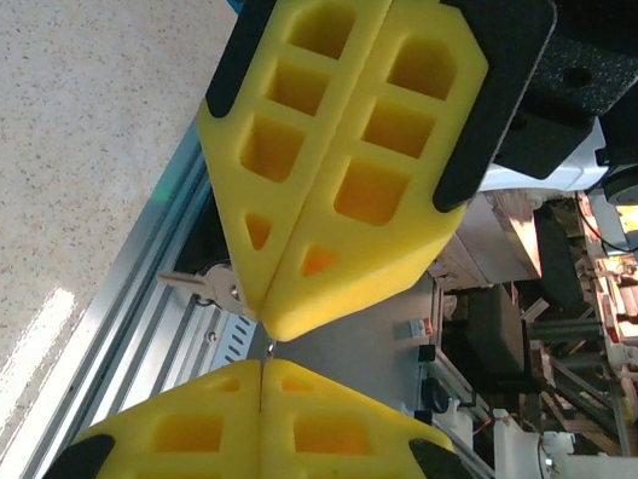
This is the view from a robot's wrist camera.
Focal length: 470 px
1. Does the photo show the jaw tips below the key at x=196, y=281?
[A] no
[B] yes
[B] yes
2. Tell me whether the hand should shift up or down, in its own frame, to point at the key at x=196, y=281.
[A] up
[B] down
[B] down
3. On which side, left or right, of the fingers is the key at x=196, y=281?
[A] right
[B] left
[B] left
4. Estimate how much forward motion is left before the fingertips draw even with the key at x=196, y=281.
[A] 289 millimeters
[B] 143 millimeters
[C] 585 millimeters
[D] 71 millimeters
[A] 289 millimeters
